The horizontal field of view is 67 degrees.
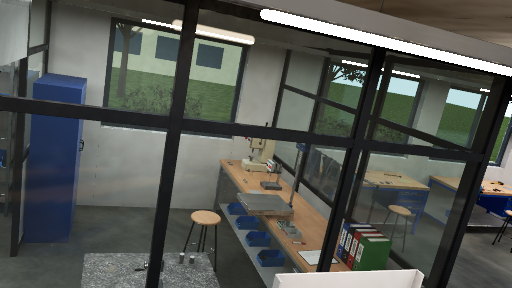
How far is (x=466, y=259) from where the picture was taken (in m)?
6.127

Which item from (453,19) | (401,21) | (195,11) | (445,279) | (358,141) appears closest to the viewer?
(401,21)

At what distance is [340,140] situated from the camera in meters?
2.233

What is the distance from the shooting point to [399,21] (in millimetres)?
1109

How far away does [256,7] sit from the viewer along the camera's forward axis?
1.019m

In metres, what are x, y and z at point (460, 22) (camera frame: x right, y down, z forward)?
(1.456, -0.865, 2.763)

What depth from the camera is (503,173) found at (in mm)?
8164

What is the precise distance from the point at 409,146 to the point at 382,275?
2.847ft

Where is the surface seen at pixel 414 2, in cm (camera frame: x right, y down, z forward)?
(97.5, -87.1, 238.8)

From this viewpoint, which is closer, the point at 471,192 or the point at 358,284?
the point at 358,284

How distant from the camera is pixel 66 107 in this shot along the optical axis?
170.8cm

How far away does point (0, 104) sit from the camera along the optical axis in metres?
1.621

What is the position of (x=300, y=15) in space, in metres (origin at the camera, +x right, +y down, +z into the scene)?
(0.116, -0.334, 1.009)

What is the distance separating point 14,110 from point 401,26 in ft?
5.078

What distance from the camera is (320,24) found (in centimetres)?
103.1

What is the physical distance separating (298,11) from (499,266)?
6.714 meters

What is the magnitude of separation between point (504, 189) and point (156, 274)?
756.1 centimetres

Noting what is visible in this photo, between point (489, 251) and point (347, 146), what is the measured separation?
585.8 cm

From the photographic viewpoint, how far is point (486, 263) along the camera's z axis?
612.4 cm

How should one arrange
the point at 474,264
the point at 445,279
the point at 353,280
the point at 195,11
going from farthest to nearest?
the point at 474,264 > the point at 445,279 > the point at 353,280 > the point at 195,11

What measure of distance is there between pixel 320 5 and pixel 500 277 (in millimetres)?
6290

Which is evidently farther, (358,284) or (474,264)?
(474,264)

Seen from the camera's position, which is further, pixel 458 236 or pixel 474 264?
pixel 474 264
